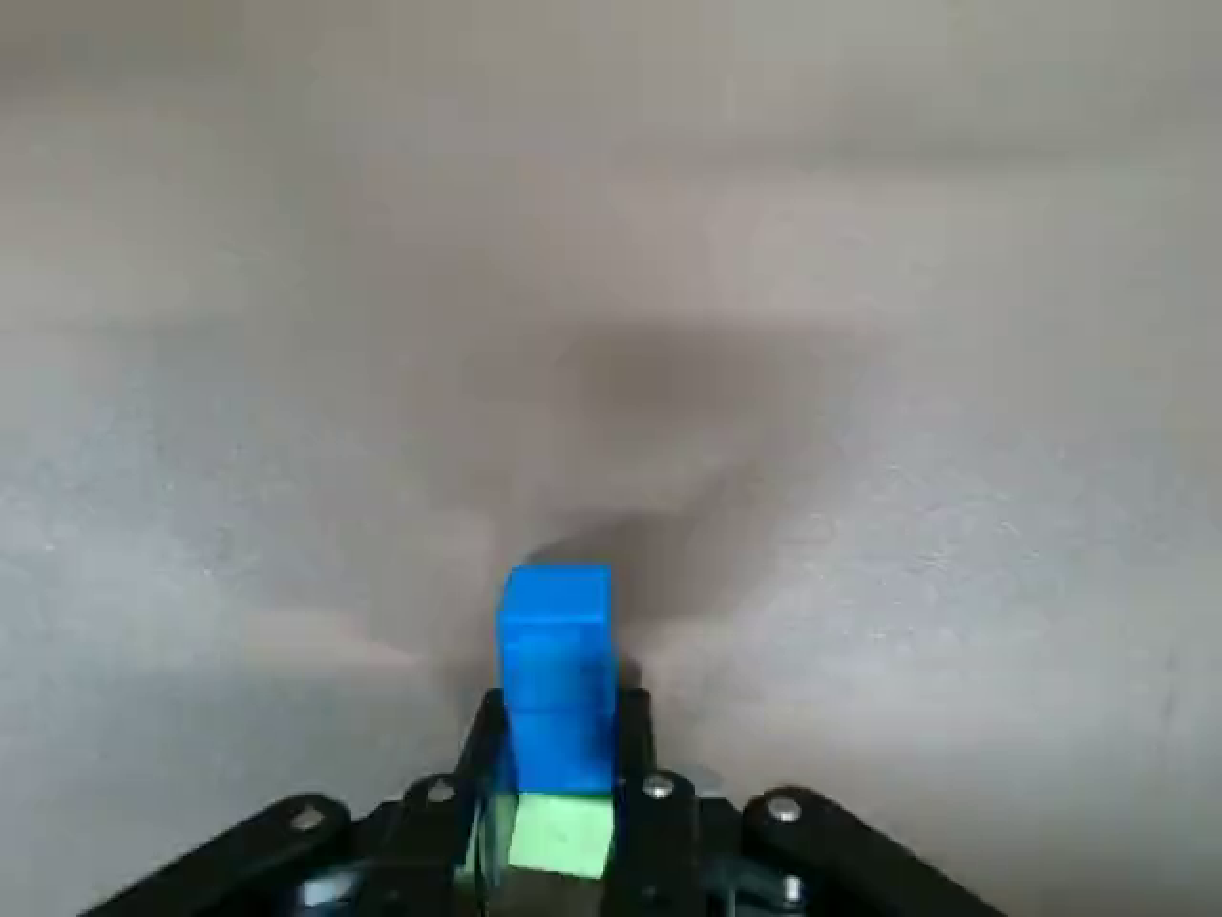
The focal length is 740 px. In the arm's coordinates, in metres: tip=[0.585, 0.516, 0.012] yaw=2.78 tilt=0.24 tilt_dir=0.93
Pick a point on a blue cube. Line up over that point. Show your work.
Blue cube: at (554, 658)
Spot straight below the gripper: (573, 720)
Error right in the image: about 0.000 m
Error up in the image: about 0.029 m
Image right, in the arm's axes = (cos(yaw), sin(yaw)) = (cos(2.78), sin(2.78)) = (-0.935, 0.354)
Image up, in the arm's axes = (-sin(yaw), cos(yaw)) = (-0.354, -0.935)
Move = error right * image right + error up * image up = 0.000 * (-0.935, 0.354) + 0.029 * (-0.354, -0.935) = (-0.010, -0.027) m
Target = tip + move = (0.585, 0.516) + (-0.010, -0.027) = (0.575, 0.489) m
Length of the move = sqrt((-0.010)^2 + (-0.027)^2) = 0.029 m
Lined up before the move (within 0.02 m)? 0.029 >= 0.02, so no
